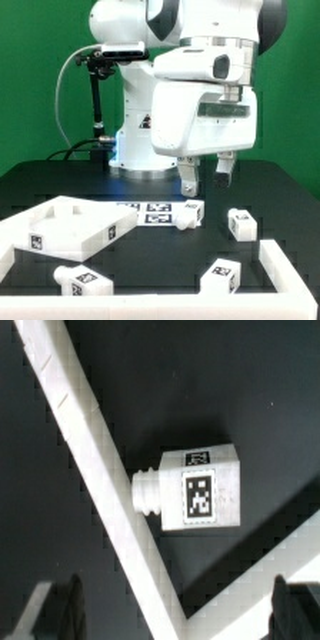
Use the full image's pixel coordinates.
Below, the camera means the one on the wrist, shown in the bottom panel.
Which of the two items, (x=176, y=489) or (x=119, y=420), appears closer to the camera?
(x=176, y=489)

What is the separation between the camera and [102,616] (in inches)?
9.83

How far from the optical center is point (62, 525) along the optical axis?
0.768 ft

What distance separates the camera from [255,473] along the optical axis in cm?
19.8

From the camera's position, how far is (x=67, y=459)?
0.219 meters

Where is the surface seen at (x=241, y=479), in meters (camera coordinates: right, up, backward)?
(0.071, -0.001, -0.201)

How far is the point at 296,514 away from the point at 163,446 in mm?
122

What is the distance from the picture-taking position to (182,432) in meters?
0.199

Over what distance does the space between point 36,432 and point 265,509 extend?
0.713ft

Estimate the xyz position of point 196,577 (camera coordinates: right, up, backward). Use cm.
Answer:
(3.4, -5.6, -22.4)

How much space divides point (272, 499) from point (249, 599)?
0.053 metres

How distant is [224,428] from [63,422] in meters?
0.133

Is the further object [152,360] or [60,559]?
[60,559]

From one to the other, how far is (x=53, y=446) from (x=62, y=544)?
60 mm

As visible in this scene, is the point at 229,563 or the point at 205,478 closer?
the point at 205,478

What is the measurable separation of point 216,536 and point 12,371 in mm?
209

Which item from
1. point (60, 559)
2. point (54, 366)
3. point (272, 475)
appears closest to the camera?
point (54, 366)

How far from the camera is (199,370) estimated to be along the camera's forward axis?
188 millimetres

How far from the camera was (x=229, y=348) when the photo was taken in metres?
0.182

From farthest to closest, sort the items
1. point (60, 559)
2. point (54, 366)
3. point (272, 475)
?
point (60, 559)
point (272, 475)
point (54, 366)

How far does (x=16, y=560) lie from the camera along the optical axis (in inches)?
9.84

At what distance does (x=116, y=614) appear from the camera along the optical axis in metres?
0.247

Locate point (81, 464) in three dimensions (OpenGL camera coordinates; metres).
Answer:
(-0.066, 0.006, -0.185)
